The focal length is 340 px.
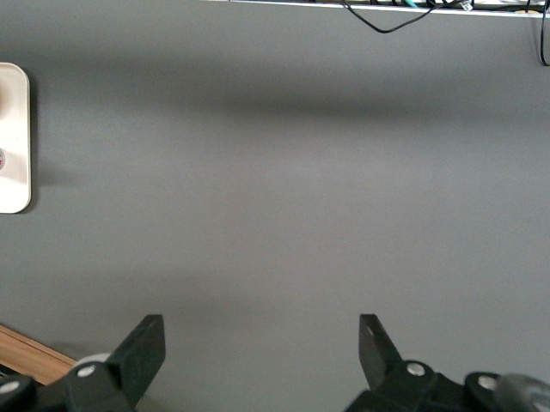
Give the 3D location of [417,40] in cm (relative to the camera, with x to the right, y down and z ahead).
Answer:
(24.0, -28.6, 60.2)

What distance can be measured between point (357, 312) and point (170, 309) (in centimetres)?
34.7

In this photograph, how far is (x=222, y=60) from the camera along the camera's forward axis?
1.942ft

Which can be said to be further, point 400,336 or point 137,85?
point 400,336

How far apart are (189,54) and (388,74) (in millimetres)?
348

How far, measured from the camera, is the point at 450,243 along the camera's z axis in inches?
24.77

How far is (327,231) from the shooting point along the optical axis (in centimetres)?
61.9

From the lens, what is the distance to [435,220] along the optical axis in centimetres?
62.3

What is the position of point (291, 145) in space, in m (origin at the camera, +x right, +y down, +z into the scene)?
(0.020, -0.103, 0.605)

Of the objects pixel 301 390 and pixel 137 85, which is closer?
pixel 137 85

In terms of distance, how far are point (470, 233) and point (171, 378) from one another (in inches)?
24.18

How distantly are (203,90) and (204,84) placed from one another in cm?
1.1

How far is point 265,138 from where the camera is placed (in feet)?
1.977

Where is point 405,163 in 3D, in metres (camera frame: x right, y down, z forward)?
(0.224, -0.072, 0.612)

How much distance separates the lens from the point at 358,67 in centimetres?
60.1

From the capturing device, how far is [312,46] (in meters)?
0.595

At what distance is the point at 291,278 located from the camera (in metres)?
0.623

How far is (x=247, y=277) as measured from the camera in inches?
24.38

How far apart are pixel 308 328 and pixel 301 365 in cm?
7.3

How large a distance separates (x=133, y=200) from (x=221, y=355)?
32.6 centimetres
